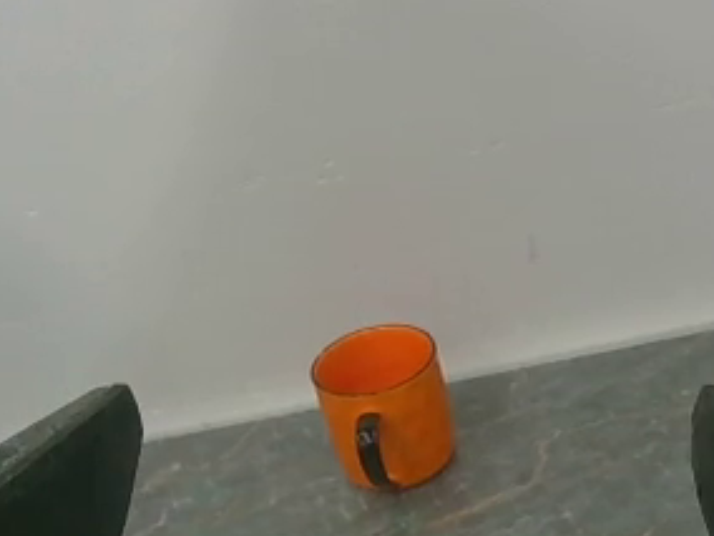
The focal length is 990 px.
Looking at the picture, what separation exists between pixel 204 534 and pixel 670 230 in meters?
0.42

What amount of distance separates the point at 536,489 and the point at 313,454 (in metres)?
0.18

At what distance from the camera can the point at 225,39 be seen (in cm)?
71.1

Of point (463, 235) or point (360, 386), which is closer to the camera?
point (360, 386)

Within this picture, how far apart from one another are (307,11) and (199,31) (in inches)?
3.09

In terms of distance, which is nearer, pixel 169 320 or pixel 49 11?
pixel 49 11

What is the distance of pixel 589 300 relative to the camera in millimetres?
794

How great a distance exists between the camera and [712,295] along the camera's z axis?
2.595ft

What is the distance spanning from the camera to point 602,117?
73.0 cm

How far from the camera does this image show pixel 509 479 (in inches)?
25.89

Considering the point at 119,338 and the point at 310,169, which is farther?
the point at 119,338

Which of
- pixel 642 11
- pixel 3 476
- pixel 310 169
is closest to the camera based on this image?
pixel 3 476

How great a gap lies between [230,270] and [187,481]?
166mm

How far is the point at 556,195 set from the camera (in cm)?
75.6

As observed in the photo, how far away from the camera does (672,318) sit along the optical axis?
0.80 meters

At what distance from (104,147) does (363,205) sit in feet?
0.65

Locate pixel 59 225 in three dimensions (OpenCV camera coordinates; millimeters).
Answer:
(-228, -33, 773)

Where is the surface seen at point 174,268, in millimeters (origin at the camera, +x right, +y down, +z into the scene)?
(-142, 0, 786)

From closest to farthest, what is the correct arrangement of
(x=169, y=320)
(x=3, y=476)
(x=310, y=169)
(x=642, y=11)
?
1. (x=3, y=476)
2. (x=642, y=11)
3. (x=310, y=169)
4. (x=169, y=320)

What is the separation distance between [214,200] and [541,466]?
1.035 ft

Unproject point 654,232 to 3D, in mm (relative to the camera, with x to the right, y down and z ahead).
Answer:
(237, -28, 768)

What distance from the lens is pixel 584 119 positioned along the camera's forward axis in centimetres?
73.2

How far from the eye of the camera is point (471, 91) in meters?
0.72
